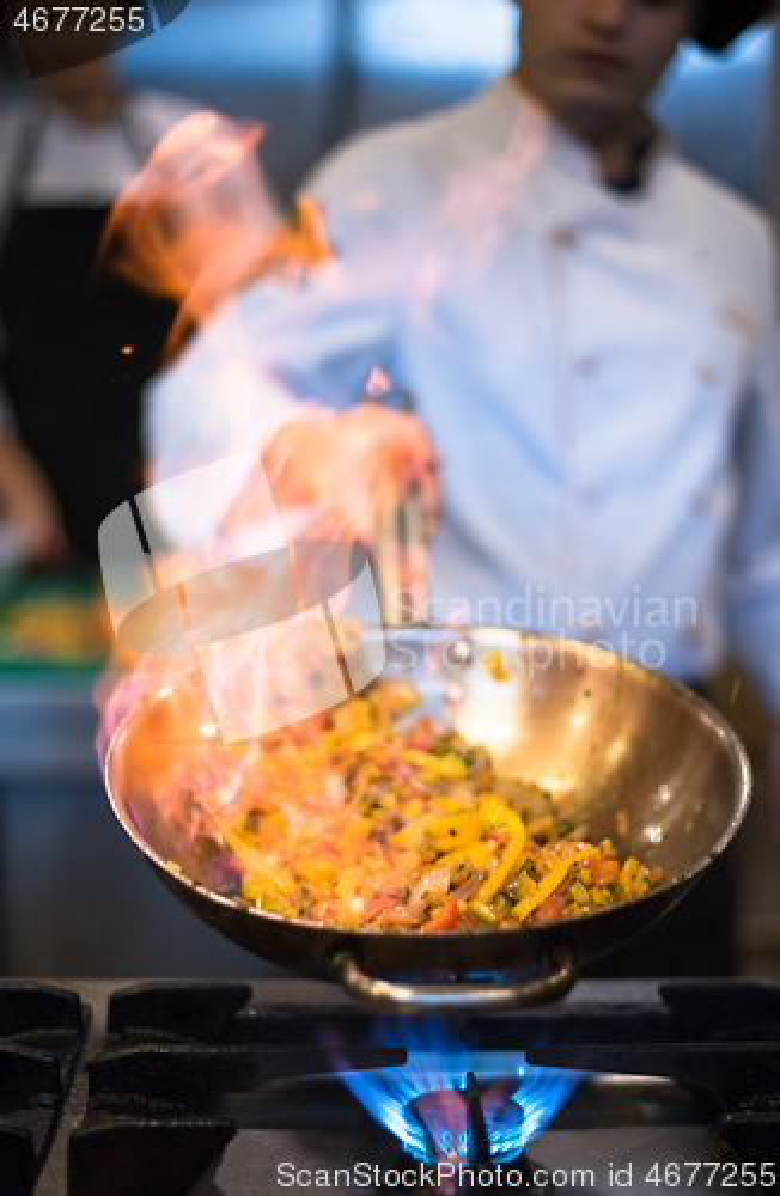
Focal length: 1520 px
Prompt: What's the physical length of the wok handle at 453,991, in cm? No need to be exact.
Response: 10 cm.

Prompt: distance camera the wok handle at 453,991
Use cm. No need to be exact.
Response: Roughly 69 cm.

